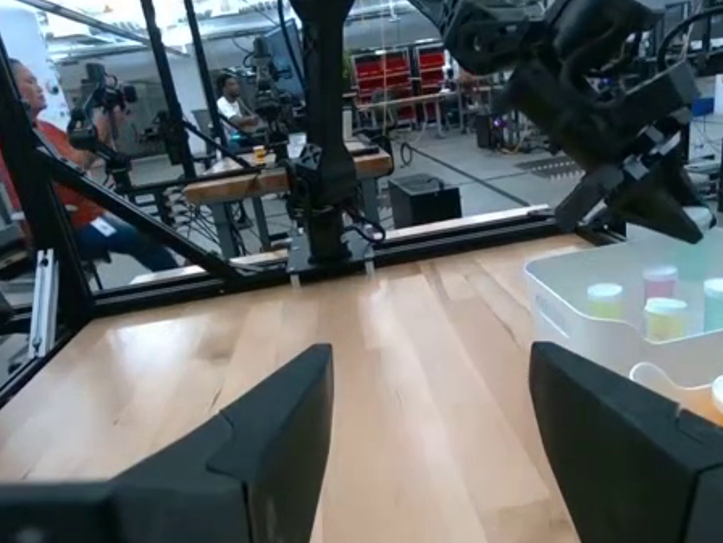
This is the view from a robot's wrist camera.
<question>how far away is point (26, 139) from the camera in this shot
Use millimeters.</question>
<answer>633 mm</answer>
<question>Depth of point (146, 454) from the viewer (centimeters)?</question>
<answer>39.9 cm</answer>
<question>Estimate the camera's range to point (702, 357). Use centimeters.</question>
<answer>33.6 cm</answer>
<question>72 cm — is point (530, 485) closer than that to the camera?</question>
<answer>yep</answer>
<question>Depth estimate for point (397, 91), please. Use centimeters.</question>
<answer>421.3 cm</answer>
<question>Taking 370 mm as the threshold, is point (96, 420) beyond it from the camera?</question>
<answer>yep</answer>
